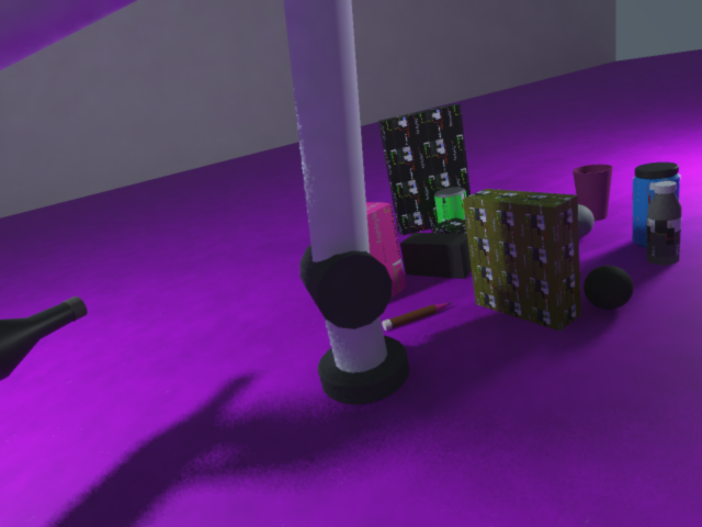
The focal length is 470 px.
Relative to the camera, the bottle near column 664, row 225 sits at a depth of 793 mm.
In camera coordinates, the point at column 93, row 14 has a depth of 462 mm.
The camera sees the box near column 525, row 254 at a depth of 695 mm.
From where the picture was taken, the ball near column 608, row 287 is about 691 mm away.
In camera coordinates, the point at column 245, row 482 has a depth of 547 mm.
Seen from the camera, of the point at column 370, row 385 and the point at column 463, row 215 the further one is the point at column 463, row 215.
